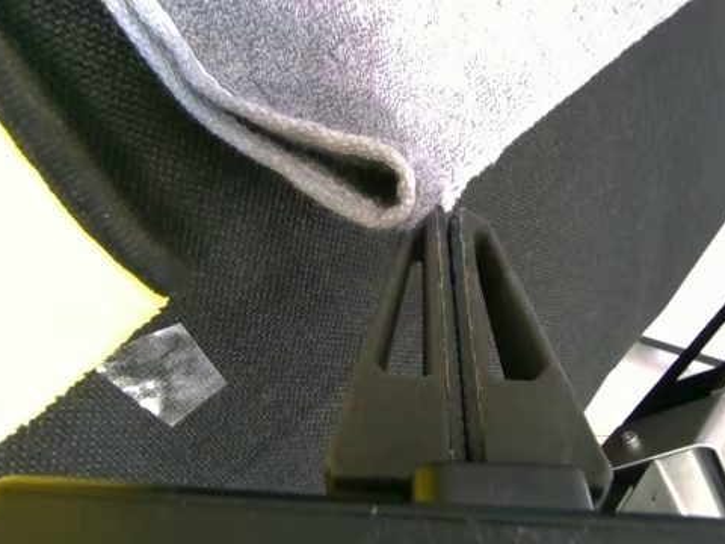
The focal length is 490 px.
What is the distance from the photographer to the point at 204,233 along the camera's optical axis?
0.400 ft

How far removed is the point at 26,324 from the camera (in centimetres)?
9.2

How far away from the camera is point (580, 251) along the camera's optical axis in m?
0.222

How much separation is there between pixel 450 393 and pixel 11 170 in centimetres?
8.6

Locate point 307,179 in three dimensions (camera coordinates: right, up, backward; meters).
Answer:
(-0.015, 0.025, -0.131)

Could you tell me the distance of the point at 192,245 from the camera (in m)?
0.121

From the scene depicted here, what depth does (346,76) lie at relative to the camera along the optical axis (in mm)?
134

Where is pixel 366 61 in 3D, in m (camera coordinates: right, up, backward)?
(0.001, 0.059, -0.136)

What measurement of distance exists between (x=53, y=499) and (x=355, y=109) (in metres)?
0.113

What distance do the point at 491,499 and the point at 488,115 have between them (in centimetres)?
13.1

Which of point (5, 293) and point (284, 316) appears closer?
point (5, 293)

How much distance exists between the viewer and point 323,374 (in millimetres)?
152

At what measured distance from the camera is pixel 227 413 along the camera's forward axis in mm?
135

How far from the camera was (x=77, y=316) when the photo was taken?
0.316 feet

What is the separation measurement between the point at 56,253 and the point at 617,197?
0.231m

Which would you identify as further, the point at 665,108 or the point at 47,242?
the point at 665,108

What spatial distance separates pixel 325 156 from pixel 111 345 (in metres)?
0.070

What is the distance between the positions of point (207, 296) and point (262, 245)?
0.063 ft

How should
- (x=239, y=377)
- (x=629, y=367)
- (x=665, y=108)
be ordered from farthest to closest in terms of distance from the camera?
1. (x=629, y=367)
2. (x=665, y=108)
3. (x=239, y=377)

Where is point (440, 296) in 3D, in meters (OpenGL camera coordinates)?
(0.016, -0.005, -0.098)

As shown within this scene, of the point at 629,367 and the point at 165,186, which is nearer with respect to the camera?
the point at 165,186

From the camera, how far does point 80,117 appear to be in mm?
101

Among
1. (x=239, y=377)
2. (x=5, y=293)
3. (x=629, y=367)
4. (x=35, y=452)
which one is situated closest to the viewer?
(x=5, y=293)
